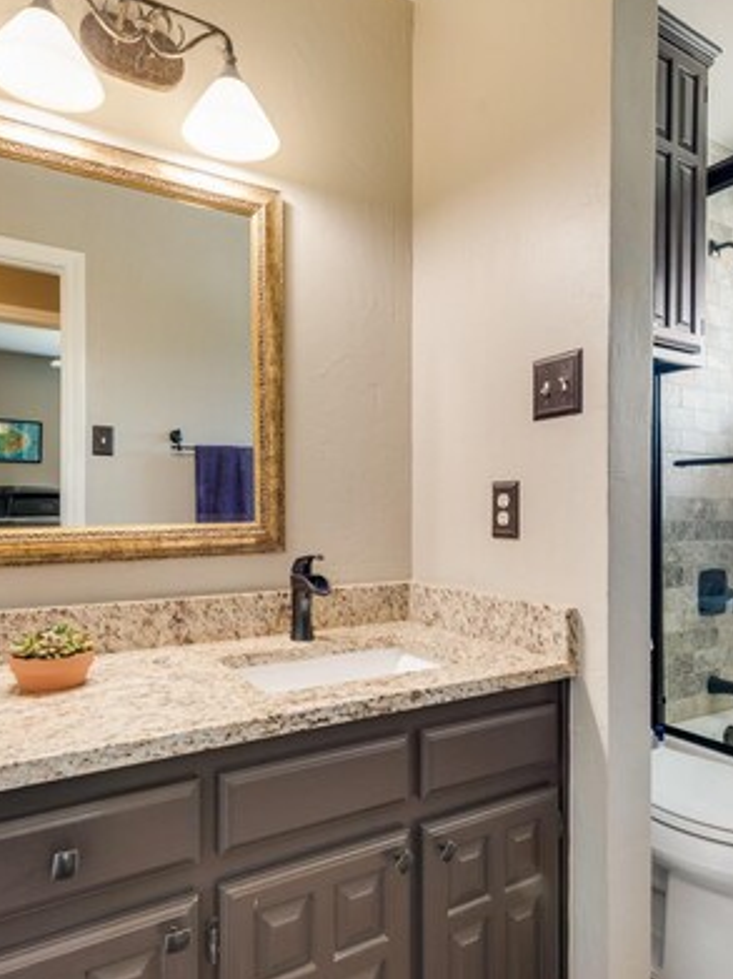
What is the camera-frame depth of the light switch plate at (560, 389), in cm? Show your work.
Edge pixels: (557, 354), (557, 418)
Physical size across the view ≈ 13.4 cm
Apparent size = 418 - 354 = 64 px
Focal length ≈ 620 px
Depth = focal length · physical size / apparent size = 620 · 13.4 / 64 = 129.8 cm
